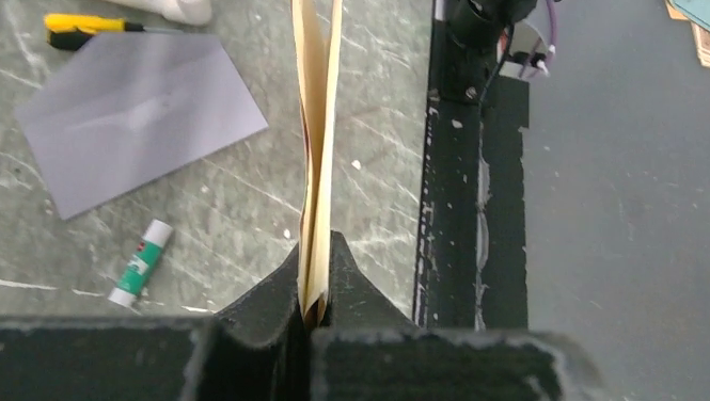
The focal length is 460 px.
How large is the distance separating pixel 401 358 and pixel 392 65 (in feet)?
1.80

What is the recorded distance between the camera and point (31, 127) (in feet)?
1.48

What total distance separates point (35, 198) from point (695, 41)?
847mm

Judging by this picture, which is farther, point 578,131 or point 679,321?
point 578,131

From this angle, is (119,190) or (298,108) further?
(298,108)

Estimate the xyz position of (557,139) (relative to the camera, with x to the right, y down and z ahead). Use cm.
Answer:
(24.2, -7.4, 55.2)

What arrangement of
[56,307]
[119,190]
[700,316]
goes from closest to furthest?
1. [56,307]
2. [119,190]
3. [700,316]

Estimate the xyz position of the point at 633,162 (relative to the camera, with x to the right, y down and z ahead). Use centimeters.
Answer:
(33.8, -4.6, 56.2)

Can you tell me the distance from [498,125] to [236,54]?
0.32m

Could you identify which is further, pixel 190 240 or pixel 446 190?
pixel 446 190

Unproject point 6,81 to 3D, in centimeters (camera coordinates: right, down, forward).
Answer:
(-36.4, -12.4, 46.4)

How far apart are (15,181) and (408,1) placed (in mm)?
488

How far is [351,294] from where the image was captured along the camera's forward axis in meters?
0.09

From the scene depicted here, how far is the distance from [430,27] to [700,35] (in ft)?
1.32

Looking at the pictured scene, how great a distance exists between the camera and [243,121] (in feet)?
1.62

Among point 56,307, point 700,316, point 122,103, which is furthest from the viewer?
point 700,316

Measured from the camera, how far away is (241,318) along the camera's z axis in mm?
80

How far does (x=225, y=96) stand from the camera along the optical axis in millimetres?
499

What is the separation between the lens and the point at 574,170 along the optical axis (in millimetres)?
543

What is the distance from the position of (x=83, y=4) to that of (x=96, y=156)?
192 millimetres

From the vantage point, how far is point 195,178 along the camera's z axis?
466 mm

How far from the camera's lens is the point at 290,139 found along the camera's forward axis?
1.633ft

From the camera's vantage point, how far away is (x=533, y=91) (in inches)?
22.44
